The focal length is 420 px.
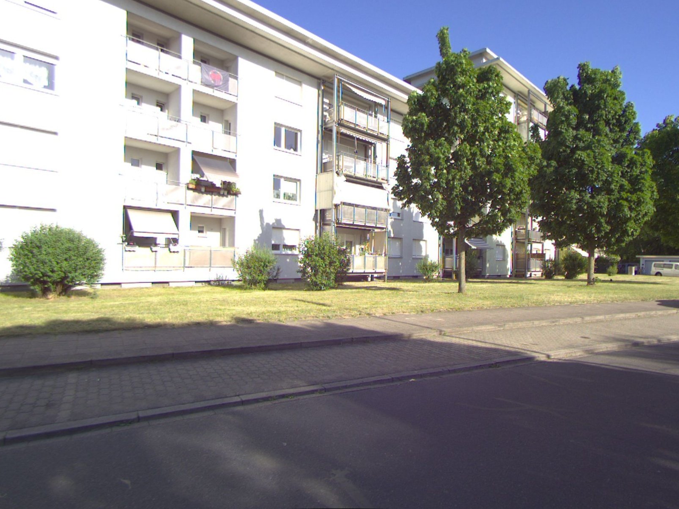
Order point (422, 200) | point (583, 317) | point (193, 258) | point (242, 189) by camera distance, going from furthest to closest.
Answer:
point (242, 189), point (193, 258), point (422, 200), point (583, 317)

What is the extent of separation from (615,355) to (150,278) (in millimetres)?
17391

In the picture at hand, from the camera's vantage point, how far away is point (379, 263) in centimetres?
2661

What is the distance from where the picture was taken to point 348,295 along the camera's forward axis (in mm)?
12767

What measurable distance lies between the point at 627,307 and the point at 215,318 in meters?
11.9

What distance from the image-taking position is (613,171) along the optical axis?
2084 cm

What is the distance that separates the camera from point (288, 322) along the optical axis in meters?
8.29

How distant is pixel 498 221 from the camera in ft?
48.4

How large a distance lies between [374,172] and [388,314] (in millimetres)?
17658

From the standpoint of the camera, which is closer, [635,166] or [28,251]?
[28,251]

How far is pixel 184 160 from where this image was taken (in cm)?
1927

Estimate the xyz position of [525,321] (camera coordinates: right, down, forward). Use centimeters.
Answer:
(442, 152, 988)

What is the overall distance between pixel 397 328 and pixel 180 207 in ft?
46.5

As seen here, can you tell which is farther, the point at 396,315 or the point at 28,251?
the point at 28,251

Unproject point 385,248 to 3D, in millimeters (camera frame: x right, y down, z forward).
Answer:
(3005, -378, 27501)

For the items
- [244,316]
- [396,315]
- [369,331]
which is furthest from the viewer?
[396,315]

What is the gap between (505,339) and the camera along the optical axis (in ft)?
26.0

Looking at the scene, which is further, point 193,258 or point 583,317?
point 193,258

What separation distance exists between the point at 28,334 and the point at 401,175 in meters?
12.4

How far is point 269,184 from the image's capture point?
22689 mm

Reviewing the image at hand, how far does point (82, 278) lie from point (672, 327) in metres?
16.6

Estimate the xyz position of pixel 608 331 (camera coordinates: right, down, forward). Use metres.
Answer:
(5.98, 1.63, 9.25)

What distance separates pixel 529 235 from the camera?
39849mm
